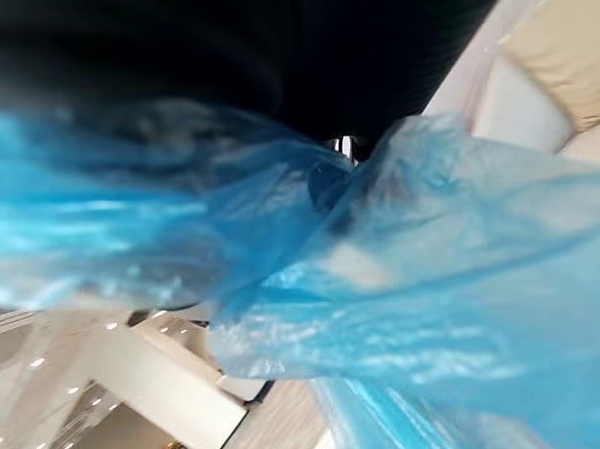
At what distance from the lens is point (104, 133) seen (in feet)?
0.30

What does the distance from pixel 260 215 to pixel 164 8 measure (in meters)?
0.07

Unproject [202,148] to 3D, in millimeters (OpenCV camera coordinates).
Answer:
(-35, -27, 106)

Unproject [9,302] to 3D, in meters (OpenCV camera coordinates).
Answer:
(-0.071, 0.019, 0.068)

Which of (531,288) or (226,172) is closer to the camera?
(226,172)

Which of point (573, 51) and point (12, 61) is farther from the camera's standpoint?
point (573, 51)

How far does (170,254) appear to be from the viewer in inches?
3.77

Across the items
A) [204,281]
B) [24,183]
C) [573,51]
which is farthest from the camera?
[573,51]

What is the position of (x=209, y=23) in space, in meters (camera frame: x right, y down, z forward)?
(-0.024, -0.052, 0.078)

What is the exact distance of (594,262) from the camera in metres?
0.14

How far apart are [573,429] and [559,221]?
94 mm

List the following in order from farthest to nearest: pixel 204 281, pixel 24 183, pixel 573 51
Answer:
1. pixel 573 51
2. pixel 204 281
3. pixel 24 183

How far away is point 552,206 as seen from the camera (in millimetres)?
155

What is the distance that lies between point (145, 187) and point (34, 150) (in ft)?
0.10

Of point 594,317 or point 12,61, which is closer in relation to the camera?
point 12,61

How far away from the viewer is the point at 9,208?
0.279 feet

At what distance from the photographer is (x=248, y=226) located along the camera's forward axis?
0.360 feet

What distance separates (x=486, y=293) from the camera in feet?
0.44

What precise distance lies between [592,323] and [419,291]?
83mm

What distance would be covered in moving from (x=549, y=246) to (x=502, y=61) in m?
0.99

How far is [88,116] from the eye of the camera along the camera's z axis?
87 millimetres

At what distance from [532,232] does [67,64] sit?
197mm

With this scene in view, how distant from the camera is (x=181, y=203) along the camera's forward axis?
0.313 feet
